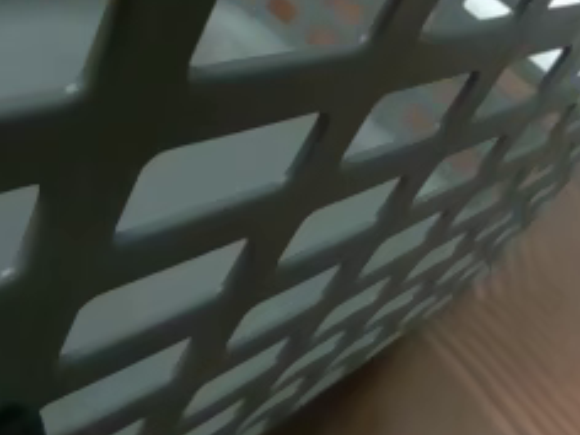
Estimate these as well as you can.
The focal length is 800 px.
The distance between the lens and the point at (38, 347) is 109 millimetres.
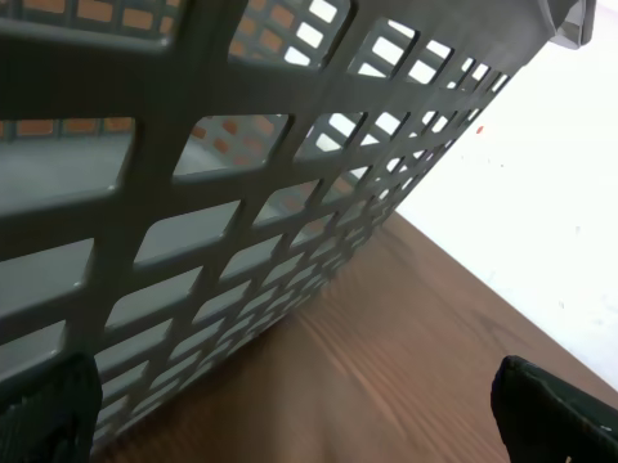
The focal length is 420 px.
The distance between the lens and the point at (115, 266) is 86 millimetres.
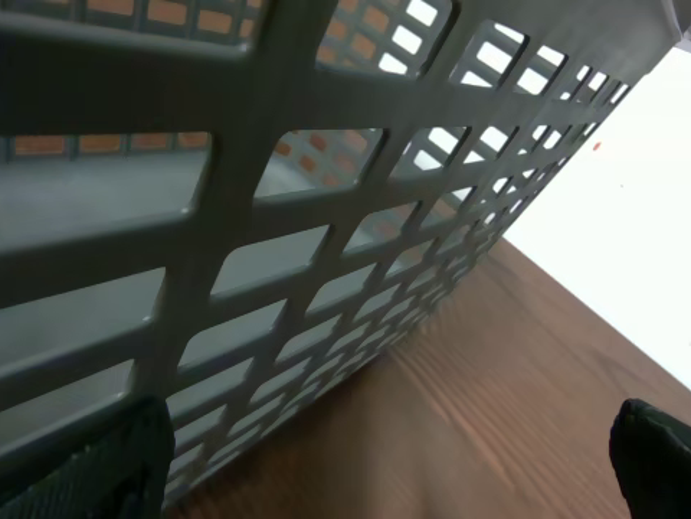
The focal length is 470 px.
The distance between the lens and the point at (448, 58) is 96 millimetres.
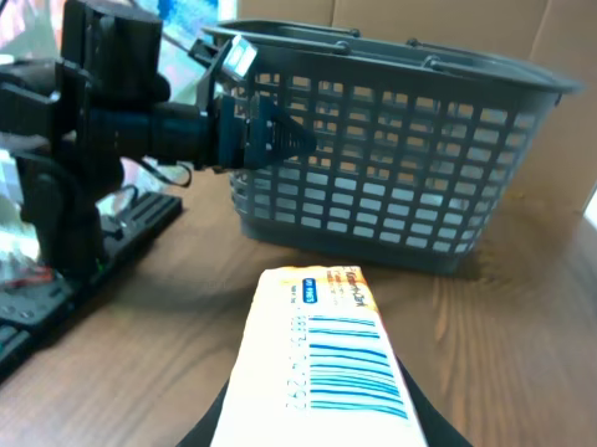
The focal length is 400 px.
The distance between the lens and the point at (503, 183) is 475 millimetres.
